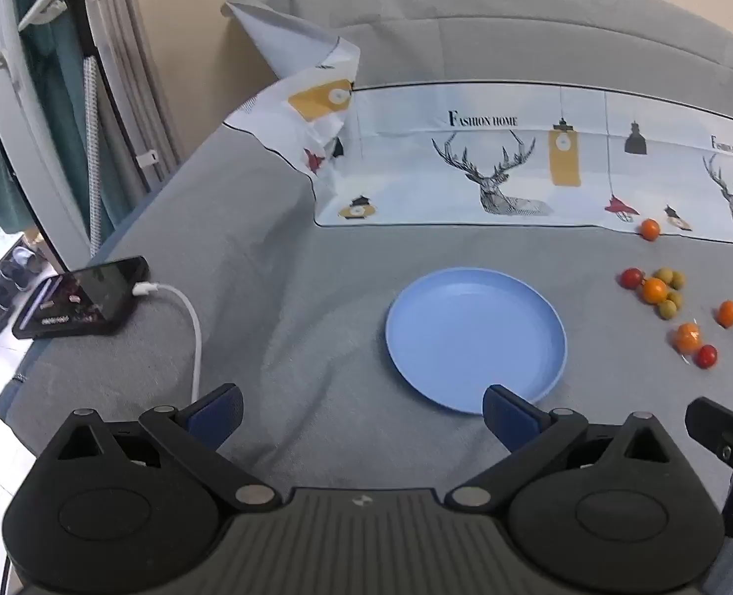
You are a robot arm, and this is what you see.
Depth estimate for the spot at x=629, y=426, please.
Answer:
roughly 3 inches
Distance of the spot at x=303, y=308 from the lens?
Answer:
roughly 17 inches
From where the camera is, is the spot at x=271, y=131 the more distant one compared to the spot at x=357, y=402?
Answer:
yes
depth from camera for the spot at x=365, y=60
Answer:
roughly 22 inches
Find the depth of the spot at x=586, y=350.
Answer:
roughly 14 inches
